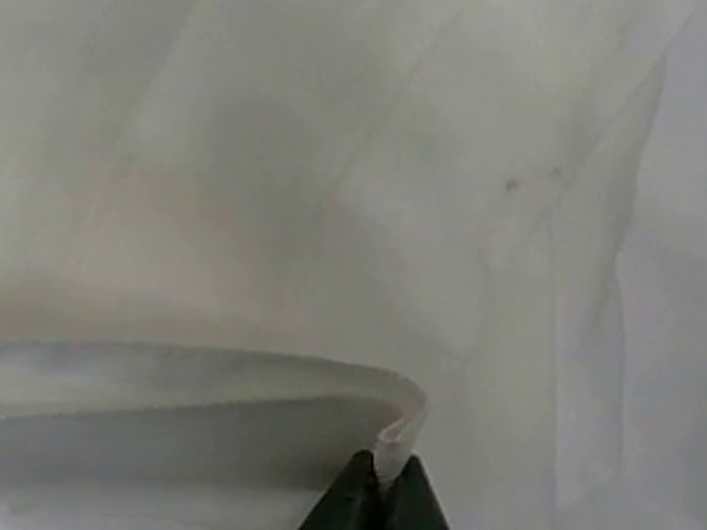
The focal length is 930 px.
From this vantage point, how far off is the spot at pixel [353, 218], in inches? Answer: 8.6
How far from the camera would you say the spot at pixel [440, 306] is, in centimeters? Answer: 22.4
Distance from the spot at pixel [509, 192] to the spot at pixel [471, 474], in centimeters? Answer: 7.3
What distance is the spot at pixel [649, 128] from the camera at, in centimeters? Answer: 23.1
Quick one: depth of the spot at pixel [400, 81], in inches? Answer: 8.5
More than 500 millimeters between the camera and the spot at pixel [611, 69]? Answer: No.
